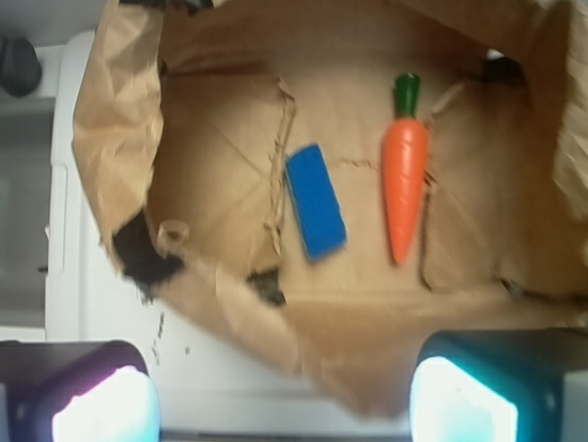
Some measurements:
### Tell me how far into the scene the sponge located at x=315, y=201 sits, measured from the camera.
9.1 inches.

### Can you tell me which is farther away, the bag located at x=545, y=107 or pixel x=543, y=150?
Pixel x=543, y=150.

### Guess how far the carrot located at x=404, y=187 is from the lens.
9.4 inches.

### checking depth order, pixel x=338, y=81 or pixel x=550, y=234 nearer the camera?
Pixel x=550, y=234.

